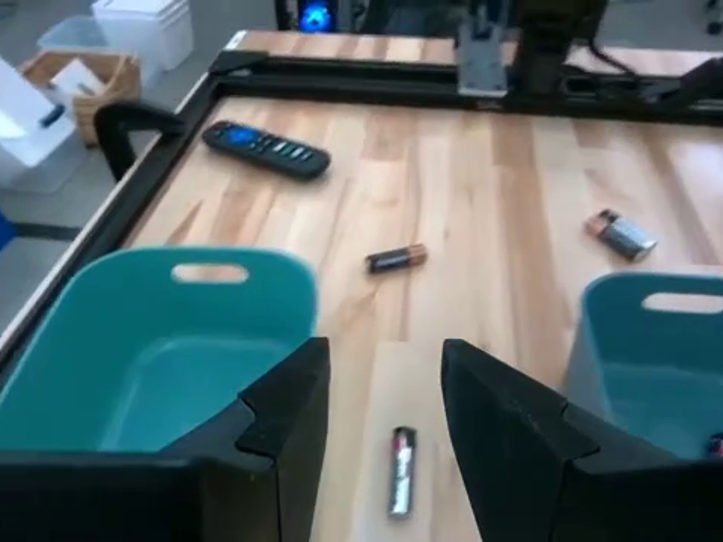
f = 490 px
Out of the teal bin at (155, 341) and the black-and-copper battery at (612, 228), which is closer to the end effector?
Nearer: the teal bin
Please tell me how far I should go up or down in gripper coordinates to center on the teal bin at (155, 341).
Down by 4.0 inches
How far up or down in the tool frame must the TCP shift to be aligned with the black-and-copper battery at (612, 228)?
Down by 1.7 inches
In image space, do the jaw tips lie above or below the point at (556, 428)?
Above
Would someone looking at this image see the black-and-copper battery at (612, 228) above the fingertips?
Yes
